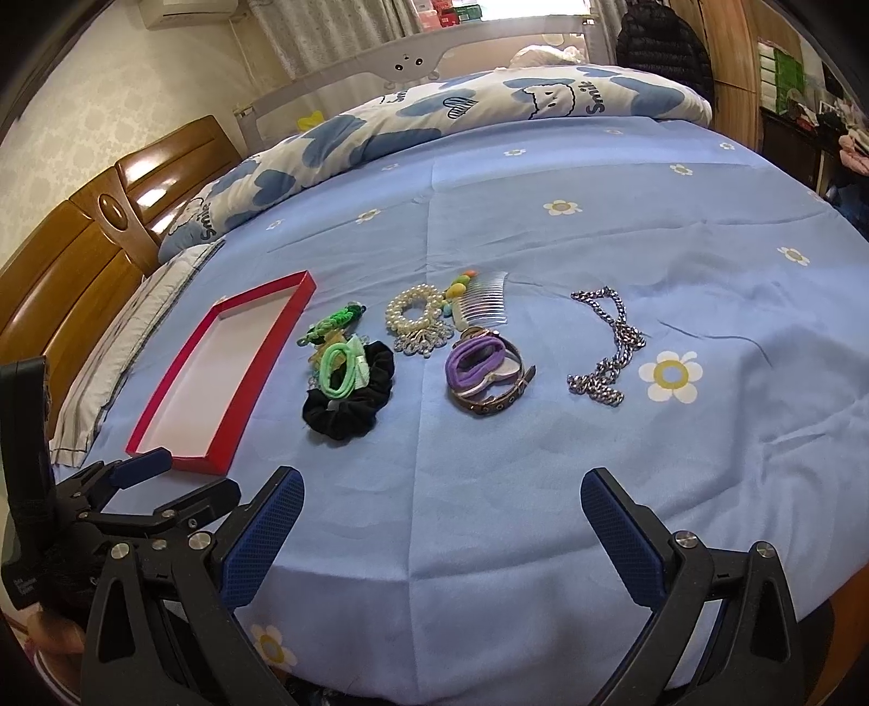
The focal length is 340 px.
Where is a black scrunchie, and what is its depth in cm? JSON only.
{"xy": [354, 415], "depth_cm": 22.9}
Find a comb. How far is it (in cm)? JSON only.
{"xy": [481, 304], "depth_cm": 29.0}
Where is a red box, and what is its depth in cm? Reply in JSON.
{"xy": [254, 320], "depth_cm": 41.7}
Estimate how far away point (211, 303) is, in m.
0.528
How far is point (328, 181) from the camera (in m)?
0.834
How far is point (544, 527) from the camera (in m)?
0.157
